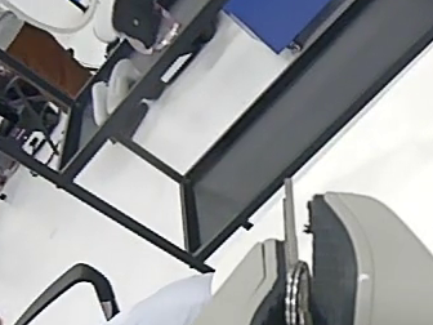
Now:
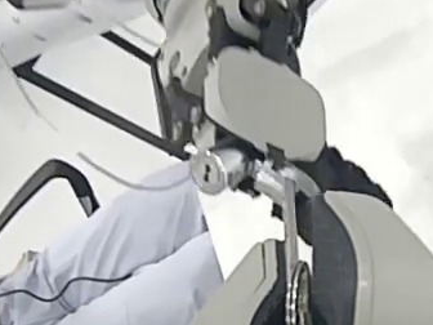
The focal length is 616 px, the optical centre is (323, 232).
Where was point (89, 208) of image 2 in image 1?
[110, 312]
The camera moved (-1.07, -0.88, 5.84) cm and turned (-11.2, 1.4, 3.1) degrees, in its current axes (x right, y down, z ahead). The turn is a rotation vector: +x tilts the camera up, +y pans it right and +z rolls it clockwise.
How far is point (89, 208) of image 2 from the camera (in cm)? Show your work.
In image 1: (110, 312)
Lens distortion: small
With the camera's turn undone = (110, 312) rotated by (11.2, -1.4, -3.1) degrees = (96, 203)
Parallax in x = 96 - 89 = 7 px, too small to triangulate
Depth by eye ≈ 117.4 cm
